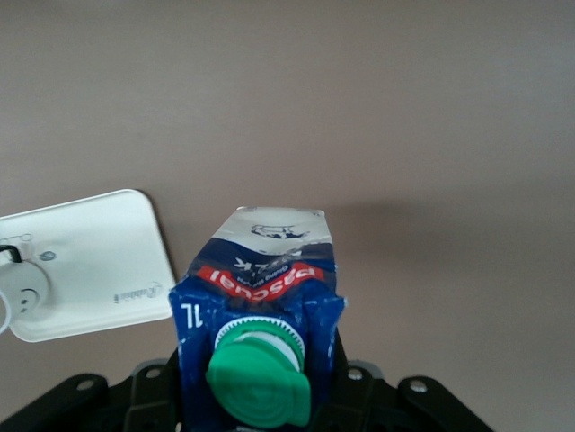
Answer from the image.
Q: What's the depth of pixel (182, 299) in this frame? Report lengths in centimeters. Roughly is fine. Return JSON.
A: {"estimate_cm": 11}
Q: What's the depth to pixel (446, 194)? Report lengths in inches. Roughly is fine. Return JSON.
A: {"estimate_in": 20}
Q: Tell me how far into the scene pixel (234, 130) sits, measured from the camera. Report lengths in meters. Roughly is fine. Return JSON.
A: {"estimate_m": 0.51}
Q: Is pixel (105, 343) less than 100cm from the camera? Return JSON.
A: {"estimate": true}
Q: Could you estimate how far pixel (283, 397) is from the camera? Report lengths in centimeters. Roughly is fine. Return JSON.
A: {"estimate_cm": 10}
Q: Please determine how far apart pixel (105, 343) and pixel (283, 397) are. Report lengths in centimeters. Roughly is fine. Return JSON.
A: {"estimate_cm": 62}
